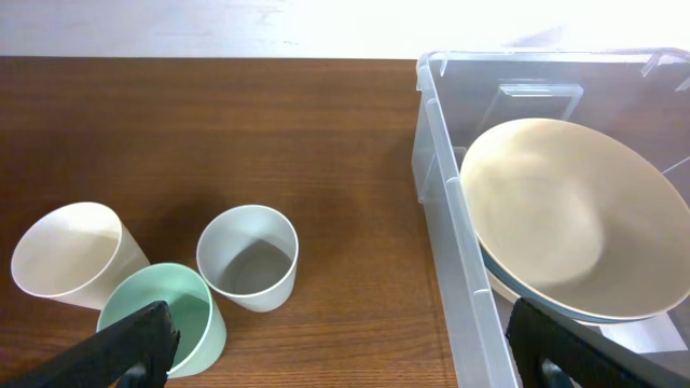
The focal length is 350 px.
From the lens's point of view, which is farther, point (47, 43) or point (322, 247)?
point (47, 43)

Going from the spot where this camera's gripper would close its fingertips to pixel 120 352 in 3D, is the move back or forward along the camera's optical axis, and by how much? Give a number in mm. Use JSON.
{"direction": "back", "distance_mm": 23}

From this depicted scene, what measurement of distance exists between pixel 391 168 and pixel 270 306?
21.4 cm

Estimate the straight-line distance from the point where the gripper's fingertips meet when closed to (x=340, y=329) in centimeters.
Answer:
24.3

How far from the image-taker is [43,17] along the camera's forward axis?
0.472 meters

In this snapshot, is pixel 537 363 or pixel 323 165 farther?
pixel 323 165

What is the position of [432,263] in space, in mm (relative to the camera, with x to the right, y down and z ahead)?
(89, 71, 360)

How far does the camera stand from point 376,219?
38.6 centimetres

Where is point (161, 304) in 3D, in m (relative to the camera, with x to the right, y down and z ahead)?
(-0.049, 0.029, 0.091)

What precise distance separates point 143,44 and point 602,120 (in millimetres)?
613

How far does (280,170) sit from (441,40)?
31.2 centimetres

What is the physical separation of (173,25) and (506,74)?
1.449ft

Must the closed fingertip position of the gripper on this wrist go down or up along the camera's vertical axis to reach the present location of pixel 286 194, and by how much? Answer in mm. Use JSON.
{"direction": "up", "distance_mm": 34}

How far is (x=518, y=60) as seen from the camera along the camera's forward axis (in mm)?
331

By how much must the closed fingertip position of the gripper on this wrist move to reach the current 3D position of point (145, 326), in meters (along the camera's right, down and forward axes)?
(-0.046, -0.003, -0.014)

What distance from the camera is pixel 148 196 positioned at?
0.391 meters

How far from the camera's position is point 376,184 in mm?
411

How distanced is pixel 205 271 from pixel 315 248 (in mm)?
123

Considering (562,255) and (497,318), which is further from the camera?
(562,255)

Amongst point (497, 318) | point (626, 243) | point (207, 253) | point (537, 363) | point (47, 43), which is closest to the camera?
point (537, 363)

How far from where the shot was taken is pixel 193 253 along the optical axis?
14.00 inches

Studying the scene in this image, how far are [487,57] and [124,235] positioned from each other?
35.2 cm

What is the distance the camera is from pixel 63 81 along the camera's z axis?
1.603 feet

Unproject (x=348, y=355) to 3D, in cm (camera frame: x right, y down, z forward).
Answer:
(0.2, 14.2, 30.9)

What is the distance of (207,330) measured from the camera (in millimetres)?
233

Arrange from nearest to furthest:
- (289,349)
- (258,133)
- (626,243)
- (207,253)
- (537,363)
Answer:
(537,363) → (207,253) → (289,349) → (626,243) → (258,133)

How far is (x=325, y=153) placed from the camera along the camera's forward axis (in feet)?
1.424
